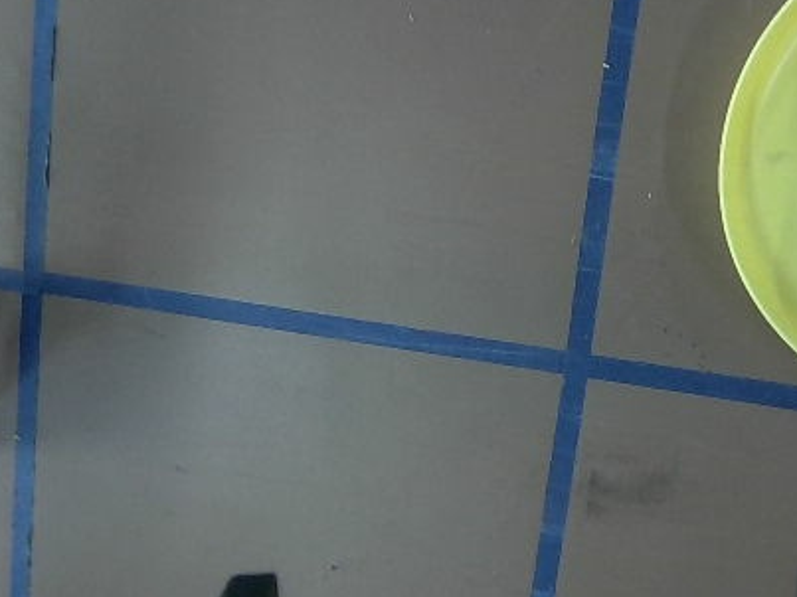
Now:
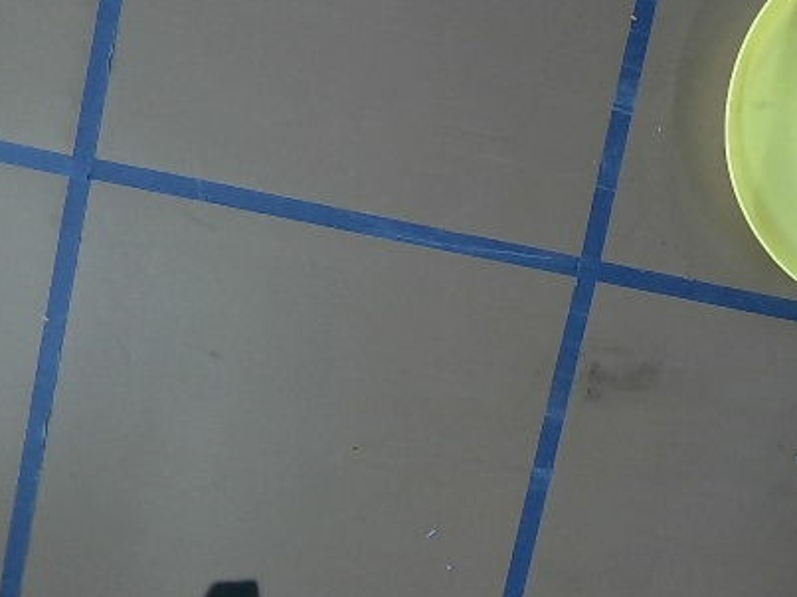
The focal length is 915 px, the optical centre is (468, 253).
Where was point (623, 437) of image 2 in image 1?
[636, 557]
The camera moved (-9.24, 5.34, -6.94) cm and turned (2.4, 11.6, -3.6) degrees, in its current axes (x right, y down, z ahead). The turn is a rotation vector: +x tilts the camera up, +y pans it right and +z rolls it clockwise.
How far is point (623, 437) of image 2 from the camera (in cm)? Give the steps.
Same point in image 1: (636, 557)
Lens distortion: small
Without the rotation = (636, 557) rotated by (-2.4, -11.6, 3.6) degrees = (430, 600)
Shift in x = 430 - 623 = -193 px
Pixels from centre = 430 - 468 = -38 px
Depth = (focal length * move right - pixels from centre * move ahead) / shift = (915 * (-9.24) - (-38) * (-6.94)) / (-193) = (-8454.6 - 263.72) / (-193) = -8718.32 / (-193) = 45.2 cm
